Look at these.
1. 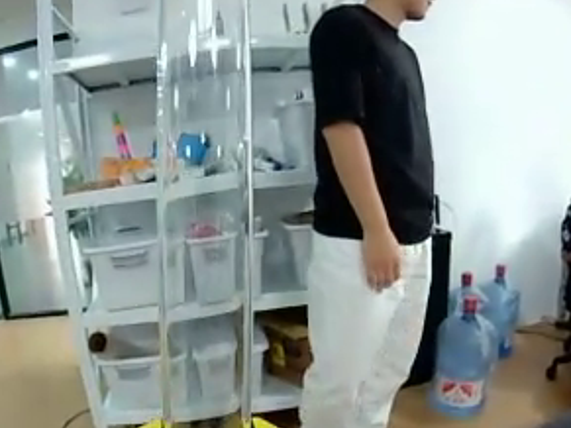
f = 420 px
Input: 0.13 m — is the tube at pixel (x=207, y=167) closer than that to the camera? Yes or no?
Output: yes
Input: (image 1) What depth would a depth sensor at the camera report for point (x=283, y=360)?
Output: 1.54 m
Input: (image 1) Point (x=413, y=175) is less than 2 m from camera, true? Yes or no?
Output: yes
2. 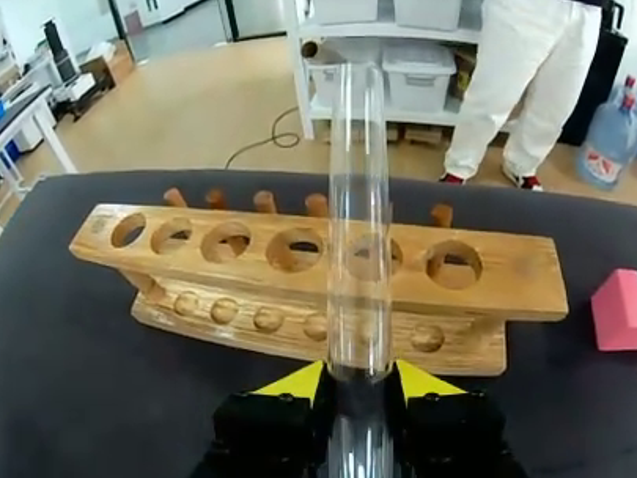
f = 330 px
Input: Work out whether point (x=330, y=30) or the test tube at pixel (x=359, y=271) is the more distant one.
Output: point (x=330, y=30)
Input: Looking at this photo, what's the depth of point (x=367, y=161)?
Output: 0.11 m
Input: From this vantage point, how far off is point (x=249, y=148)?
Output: 1.64 m
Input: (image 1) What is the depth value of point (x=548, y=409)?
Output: 1.36 m
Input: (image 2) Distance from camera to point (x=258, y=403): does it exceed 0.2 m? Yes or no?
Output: no
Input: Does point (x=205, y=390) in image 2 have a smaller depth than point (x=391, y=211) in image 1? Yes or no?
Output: yes
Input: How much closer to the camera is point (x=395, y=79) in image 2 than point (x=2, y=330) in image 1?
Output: 1.24 m
